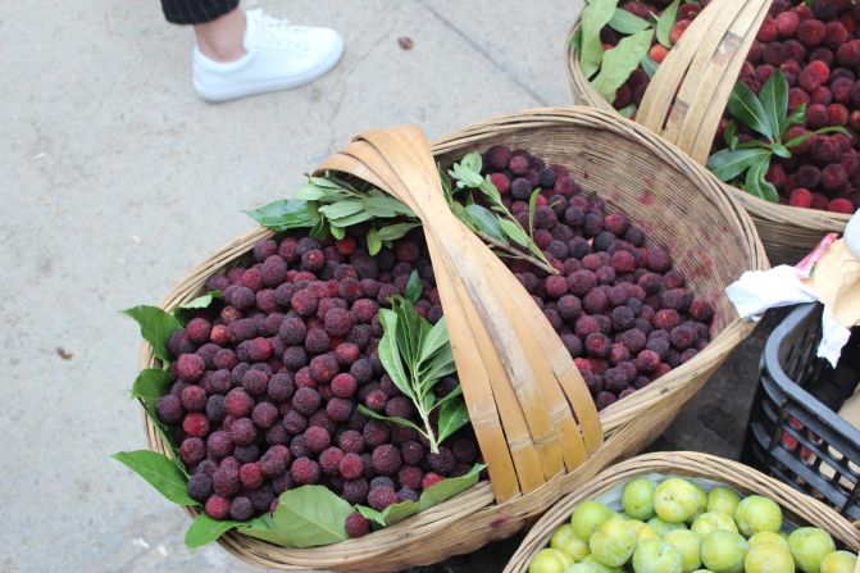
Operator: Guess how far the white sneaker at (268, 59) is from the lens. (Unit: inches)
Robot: 78.1 in.
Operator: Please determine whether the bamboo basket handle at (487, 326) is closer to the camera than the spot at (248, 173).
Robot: Yes.
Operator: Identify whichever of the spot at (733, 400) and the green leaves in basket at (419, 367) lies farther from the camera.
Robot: The spot at (733, 400).
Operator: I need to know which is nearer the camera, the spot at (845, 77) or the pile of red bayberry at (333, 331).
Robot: The pile of red bayberry at (333, 331).
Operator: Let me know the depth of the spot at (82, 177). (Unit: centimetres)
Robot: 192.1 cm.
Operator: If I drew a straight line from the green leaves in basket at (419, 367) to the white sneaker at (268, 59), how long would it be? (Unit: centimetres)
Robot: 89.3 cm.
